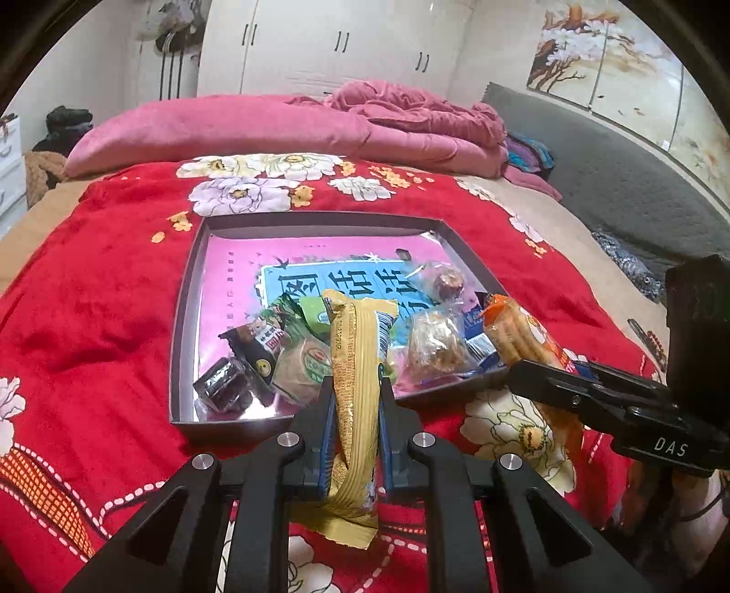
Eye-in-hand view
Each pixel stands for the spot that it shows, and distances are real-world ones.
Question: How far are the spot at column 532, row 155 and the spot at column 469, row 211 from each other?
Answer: 123.2 cm

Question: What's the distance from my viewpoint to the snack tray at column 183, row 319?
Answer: 17.7 cm

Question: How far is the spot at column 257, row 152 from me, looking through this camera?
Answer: 48.1 cm

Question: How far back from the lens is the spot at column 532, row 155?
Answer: 114.5 cm

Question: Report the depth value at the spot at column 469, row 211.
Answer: 44.7 cm

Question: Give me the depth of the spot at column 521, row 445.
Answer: 17.9 cm

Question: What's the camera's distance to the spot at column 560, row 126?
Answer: 106.9 cm

